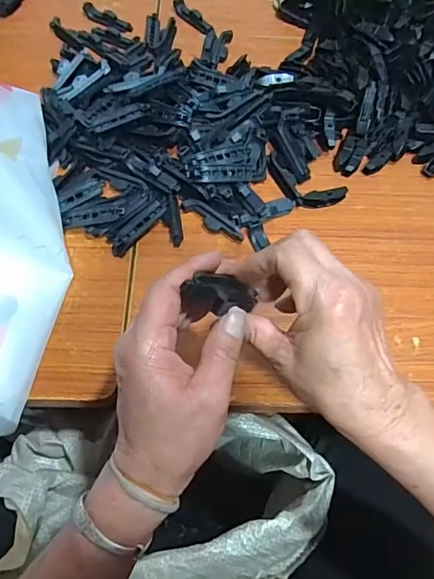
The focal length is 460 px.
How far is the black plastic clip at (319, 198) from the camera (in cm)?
50.2
